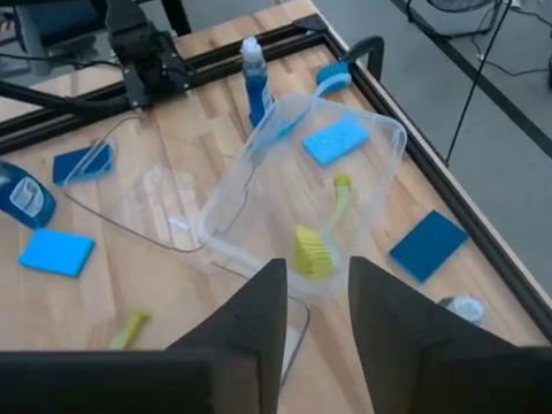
If you packed items into a bag while scanning the picture left to right, would the light-blue sponge seen at [339, 138] go in after the blue sponge seen at [55, 253]? Answer: yes
If a tool must reach the light-blue sponge seen at [339, 138] from the side not facing the blue sponge seen at [55, 253], is that left or right, from the camera's view? Answer: right
